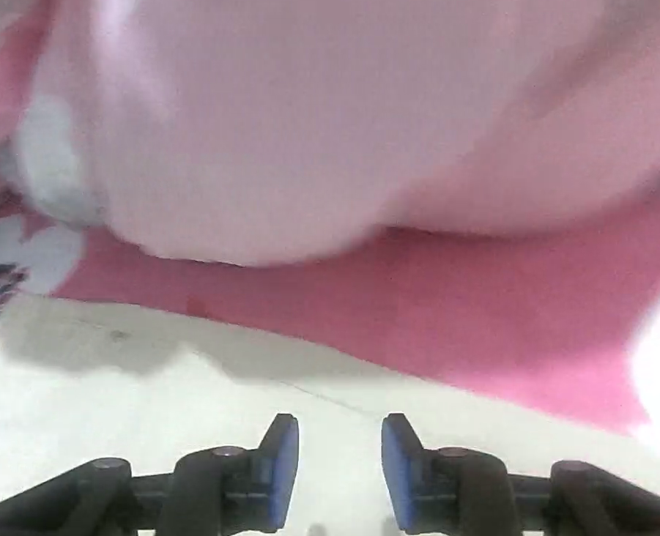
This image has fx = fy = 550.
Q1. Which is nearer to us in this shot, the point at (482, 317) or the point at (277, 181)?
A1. point at (277, 181)

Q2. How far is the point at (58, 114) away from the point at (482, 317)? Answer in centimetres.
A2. 24.7

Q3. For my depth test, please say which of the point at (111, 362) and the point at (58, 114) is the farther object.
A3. point at (111, 362)

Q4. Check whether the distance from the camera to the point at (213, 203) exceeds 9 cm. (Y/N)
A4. Y

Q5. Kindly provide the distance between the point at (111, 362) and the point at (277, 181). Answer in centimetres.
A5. 21.3

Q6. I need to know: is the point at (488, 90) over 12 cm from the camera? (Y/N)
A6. Y

